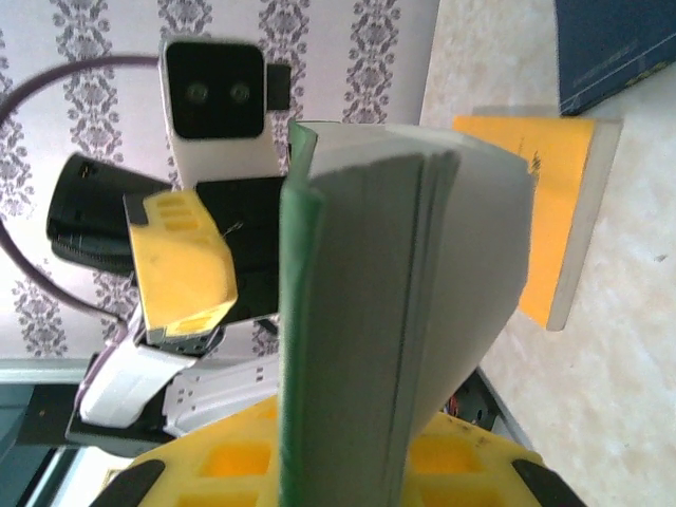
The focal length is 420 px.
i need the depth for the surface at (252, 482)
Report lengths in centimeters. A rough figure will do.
6cm

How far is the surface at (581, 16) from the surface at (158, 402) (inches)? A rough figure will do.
20in

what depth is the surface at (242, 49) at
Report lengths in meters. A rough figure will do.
0.18m

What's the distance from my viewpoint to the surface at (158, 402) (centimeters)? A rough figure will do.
45cm

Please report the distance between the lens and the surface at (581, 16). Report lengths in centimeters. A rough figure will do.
27cm

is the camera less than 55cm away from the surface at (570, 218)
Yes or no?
yes

